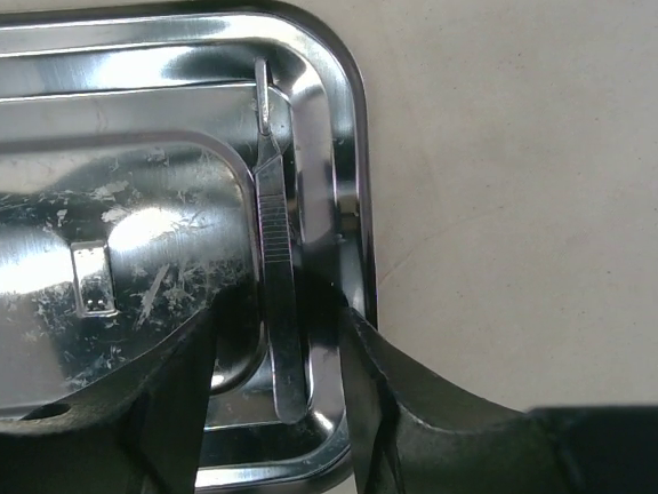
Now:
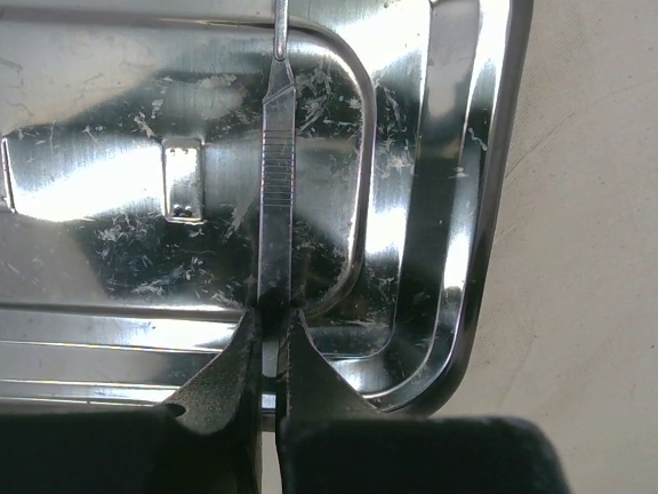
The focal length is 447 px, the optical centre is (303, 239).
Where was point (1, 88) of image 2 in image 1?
out of view
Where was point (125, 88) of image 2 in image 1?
[32, 202]
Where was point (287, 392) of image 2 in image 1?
on the gripper
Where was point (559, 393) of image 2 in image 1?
hidden
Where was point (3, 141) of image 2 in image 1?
out of view
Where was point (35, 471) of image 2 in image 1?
on the gripper
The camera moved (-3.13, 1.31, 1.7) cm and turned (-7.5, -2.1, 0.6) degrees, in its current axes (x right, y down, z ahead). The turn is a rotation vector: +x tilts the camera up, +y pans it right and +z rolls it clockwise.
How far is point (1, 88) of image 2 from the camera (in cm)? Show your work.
In image 1: out of view, so can't triangulate
Depth ≈ 12.4 cm
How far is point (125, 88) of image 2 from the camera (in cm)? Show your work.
In image 1: (32, 202)
Lens distortion: small
With the camera's turn undone = (32, 202) rotated by (7.5, 2.1, -0.6) degrees = (48, 146)
Disparity in x = 48 - 125 = -77 px
Pixels from centre = 48 - 303 = -255 px
Depth = (focal length × move right - pixels from centre × move ahead) / disparity = (447 × (-3.13) - (-255) × 1.7) / (-77) = (-1399.11 - (-433.5)) / (-77) = -965.61 / (-77) = 12.5 cm
